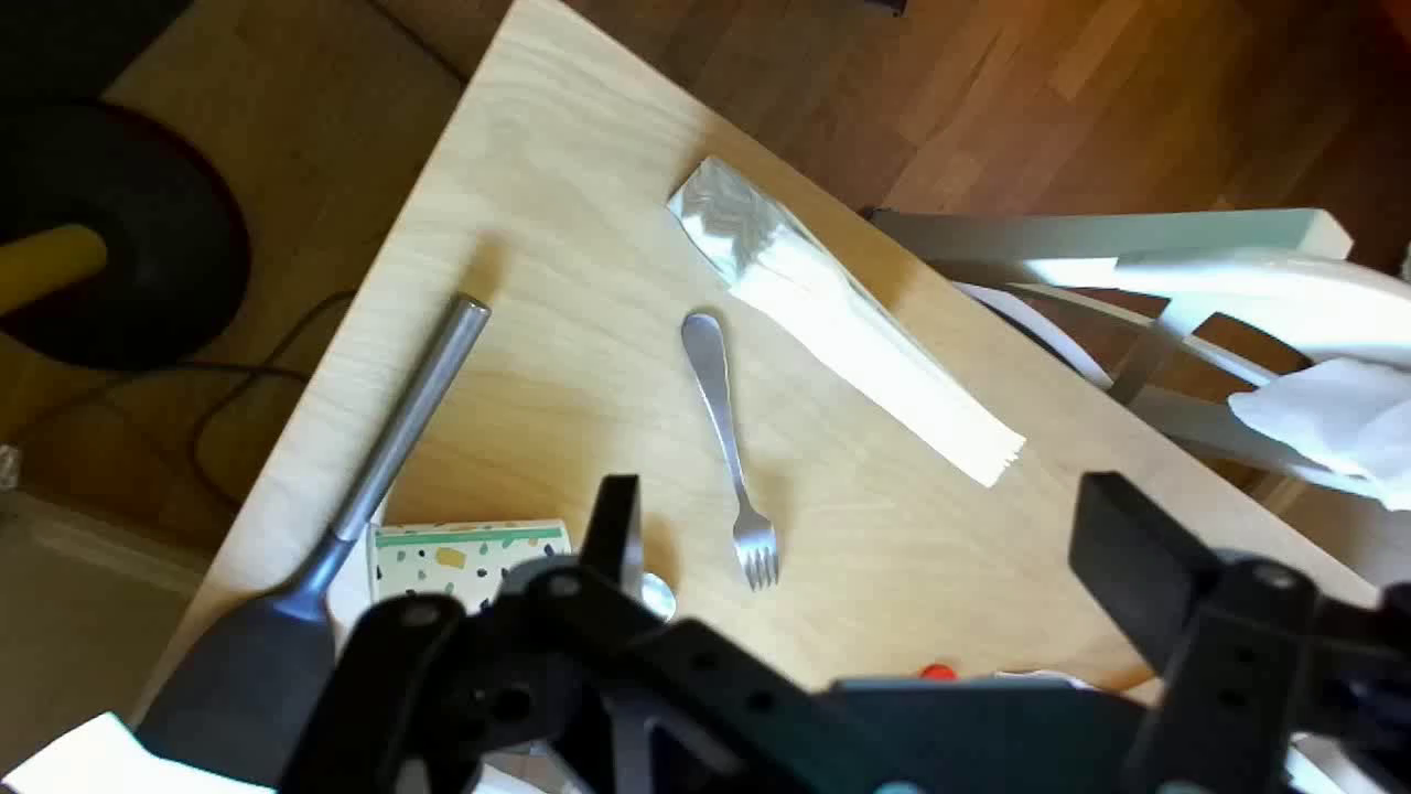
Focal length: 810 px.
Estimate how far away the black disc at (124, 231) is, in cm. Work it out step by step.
Physical size ≈ 34.1 cm
Opposite edges: (124, 110), (124, 368)
Size in pixels = 368 − 110 = 258 px
Depth = focal length × physical size ÷ size in pixels = 810 × 34.1 ÷ 258 = 107.1 cm
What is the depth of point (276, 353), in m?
1.164
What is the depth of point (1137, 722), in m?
0.089
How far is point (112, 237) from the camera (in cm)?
104.7
